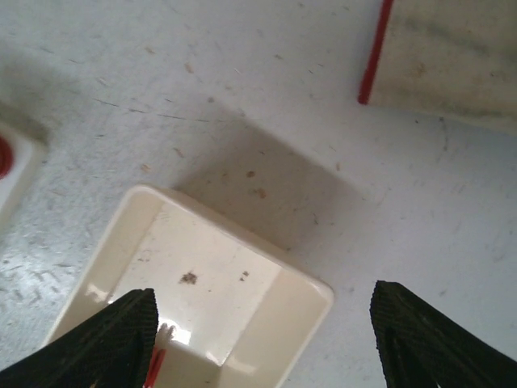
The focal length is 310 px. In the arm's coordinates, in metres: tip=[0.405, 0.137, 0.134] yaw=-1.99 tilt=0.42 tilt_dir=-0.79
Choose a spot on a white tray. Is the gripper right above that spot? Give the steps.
White tray: at (237, 327)
Going straight down, the gripper lands at: (240, 248)
Gap right in the image ~ 0.001 m
Gap up in the image ~ -0.071 m
Image right, in the arm's axes = (cos(yaw), sin(yaw)) = (cos(-1.99), sin(-1.99)) = (-0.407, -0.913)
Image up, in the arm's axes = (-sin(yaw), cos(yaw)) = (0.913, -0.407)
Move = gap right * image right + gap up * image up = 0.001 * (-0.407, -0.913) + (-0.071) * (0.913, -0.407) = (-0.065, 0.028) m
Target = tip + move = (0.405, 0.137) + (-0.065, 0.028) = (0.340, 0.165) m
Distance to move = sqrt((-0.065)**2 + 0.028**2) = 0.071 m
Lined up (within 0.02 m)? 0.071 >= 0.02, so no
